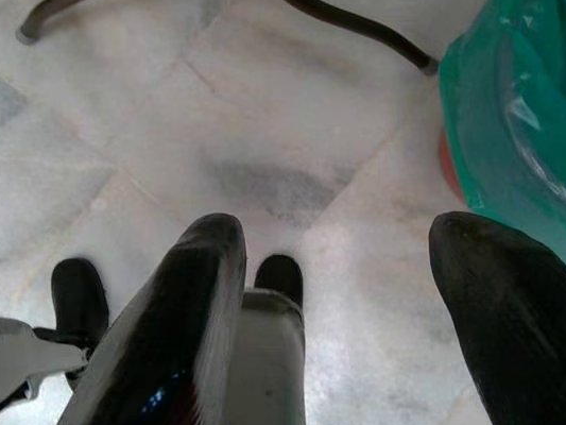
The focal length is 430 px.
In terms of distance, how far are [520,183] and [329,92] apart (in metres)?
0.347

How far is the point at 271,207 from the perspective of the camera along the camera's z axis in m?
0.638

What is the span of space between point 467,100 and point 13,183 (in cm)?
63.8

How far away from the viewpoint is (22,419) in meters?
0.621

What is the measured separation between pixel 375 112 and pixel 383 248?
20.4 centimetres

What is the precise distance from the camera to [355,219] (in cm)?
63.4

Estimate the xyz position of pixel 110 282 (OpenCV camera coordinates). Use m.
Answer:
(-0.252, 0.102, 0.632)

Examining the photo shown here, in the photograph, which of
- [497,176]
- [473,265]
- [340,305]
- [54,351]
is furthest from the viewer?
[340,305]

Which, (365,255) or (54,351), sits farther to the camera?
(365,255)

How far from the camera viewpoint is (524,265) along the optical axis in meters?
0.068

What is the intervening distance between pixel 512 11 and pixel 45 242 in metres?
0.656

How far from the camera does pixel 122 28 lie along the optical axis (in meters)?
0.664

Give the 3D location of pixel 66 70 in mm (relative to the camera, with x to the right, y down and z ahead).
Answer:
(-337, -221, 662)

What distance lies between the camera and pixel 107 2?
2.194 feet

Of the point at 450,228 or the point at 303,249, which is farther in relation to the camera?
the point at 303,249

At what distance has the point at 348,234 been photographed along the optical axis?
0.632 metres

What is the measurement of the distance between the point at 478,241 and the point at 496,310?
1.4 centimetres

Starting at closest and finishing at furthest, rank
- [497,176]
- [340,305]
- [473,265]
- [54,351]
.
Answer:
[473,265] → [497,176] → [54,351] → [340,305]

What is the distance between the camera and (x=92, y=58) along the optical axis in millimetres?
662

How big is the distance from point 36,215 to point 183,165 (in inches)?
9.18

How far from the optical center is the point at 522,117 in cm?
35.5

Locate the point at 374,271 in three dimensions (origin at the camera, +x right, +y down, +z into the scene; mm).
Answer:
(133, 86, 627)

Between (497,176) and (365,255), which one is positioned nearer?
(497,176)
